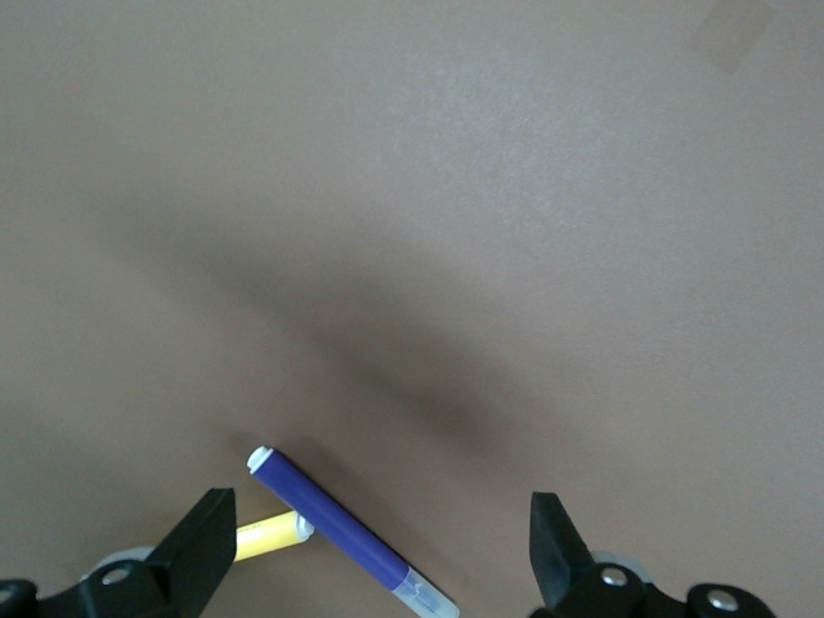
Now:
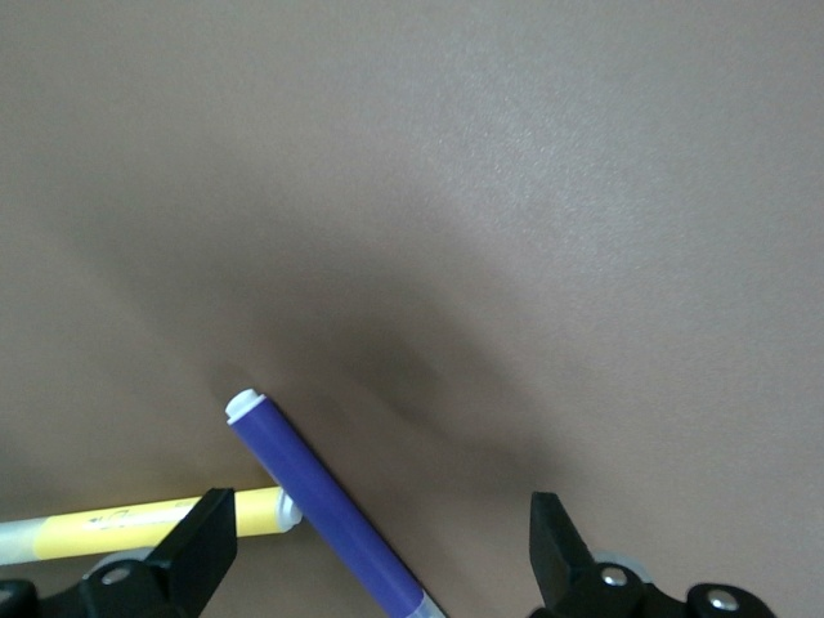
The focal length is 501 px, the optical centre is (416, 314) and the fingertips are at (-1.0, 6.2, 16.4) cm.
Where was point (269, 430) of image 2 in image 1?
[281, 474]
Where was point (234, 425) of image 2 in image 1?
[255, 474]
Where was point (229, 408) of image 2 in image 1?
[250, 463]
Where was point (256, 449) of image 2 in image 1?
[273, 488]
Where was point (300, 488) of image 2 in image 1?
[311, 512]
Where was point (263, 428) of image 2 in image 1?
[276, 473]
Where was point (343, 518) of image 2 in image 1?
[345, 528]
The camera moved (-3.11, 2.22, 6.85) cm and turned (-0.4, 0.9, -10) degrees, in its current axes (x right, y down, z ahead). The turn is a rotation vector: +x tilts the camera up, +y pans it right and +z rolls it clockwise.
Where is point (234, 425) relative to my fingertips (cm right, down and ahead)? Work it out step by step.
In image 1: (255, 474)
Lens distortion: small
With the camera's turn undone = (255, 474) rotated by (0.4, -0.9, 10) degrees = (221, 440)
Parallax in y = 440 − 425 = 15 px
Pixels from centre = 440 − 314 = 126 px
Depth = (focal length × move down − pixels from centre × move ahead) / parallax = (501 × 2.22 − 126 × 6.85) / 15 = (1112.22 − 863.1) / 15 = 249.12 / 15 = 16.6 cm
Right of the camera = (x − centre x) × depth / focal length = (234 − 416) × 16.6 / 501 = -6.0 cm
Down from the camera = (y − centre y) × depth / focal length = (425 − 314) × 16.6 / 501 = 3.7 cm
From the fingertips = (right, down, depth) − fingertips = (-6.0, 3.7, 16.6) − (-1.0, 6.2, 16.4) = (-5.0, -2.5, 0.2) cm
Between the fingers? no
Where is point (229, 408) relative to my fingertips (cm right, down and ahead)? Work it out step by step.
In image 1: (250, 463)
Lens distortion: small
With the camera's turn undone = (250, 463) rotated by (0.4, -0.9, 10) degrees = (218, 428)
Parallax in y = 428 − 408 = 20 px
Pixels from centre = 428 − 314 = 114 px
Depth = (focal length × move down − pixels from centre × move ahead) / parallax = (501 × 2.22 − 114 × 6.85) / 20 = (1112.22 − 780.9) / 20 = 331.32 / 20 = 16.6 cm
Right of the camera = (x − centre x) × depth / focal length = (229 − 416) × 16.6 / 501 = -6.2 cm
Down from the camera = (y − centre y) × depth / focal length = (408 − 314) × 16.6 / 501 = 3.1 cm
From the fingertips = (right, down, depth) − fingertips = (-6.2, 3.1, 16.6) − (-1.0, 6.2, 16.4) = (-5.2, -3.1, 0.2) cm
Between the fingers? no
